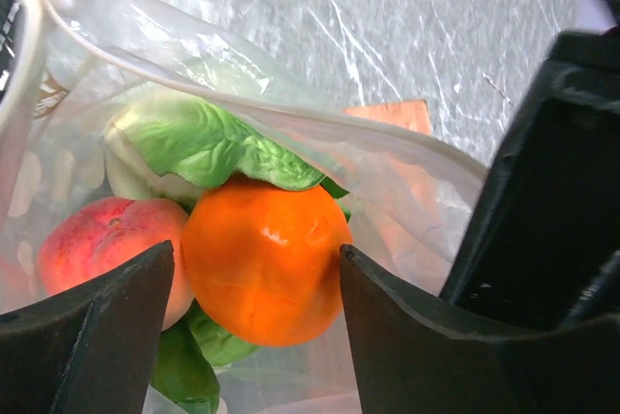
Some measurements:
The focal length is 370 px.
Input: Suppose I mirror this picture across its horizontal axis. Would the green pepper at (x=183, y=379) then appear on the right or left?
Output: Left.
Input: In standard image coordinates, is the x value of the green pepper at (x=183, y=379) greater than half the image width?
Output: No.
